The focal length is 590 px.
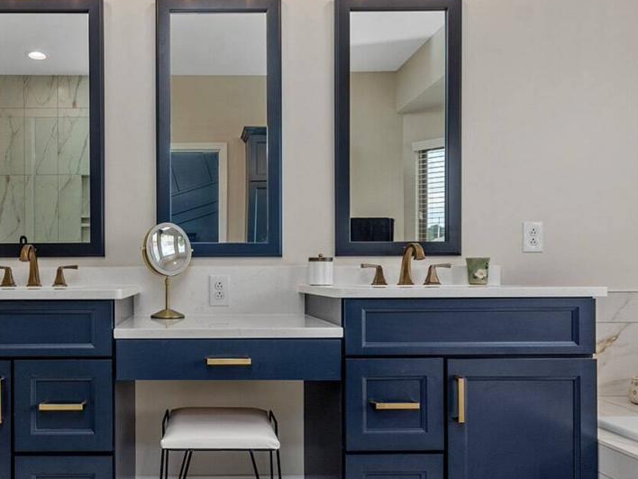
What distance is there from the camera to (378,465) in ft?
5.64

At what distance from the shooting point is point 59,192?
2.23m

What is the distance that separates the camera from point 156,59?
2242mm

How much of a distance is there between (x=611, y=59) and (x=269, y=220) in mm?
1484

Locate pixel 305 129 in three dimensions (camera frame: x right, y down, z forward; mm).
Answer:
(-50, -425, 2275)

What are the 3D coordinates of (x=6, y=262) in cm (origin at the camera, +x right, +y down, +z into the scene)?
(-117, 9, 223)

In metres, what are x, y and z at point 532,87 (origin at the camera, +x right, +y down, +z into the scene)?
(0.84, -0.59, 2.30)

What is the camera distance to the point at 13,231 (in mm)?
2225

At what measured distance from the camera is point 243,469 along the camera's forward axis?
89.3 inches

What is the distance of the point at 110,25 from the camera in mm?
2246

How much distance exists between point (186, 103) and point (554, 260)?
1.55 metres

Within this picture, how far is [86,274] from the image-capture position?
2215 millimetres

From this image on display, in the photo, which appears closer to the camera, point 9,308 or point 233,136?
point 9,308

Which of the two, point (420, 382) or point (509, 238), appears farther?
point (509, 238)

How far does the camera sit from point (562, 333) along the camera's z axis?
5.81 ft

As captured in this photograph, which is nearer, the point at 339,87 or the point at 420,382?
the point at 420,382

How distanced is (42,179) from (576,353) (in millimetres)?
1952

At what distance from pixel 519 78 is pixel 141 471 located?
2.10 meters

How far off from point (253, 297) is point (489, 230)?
3.12ft

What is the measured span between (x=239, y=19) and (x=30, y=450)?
5.39 feet

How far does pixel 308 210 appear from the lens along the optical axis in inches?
89.6
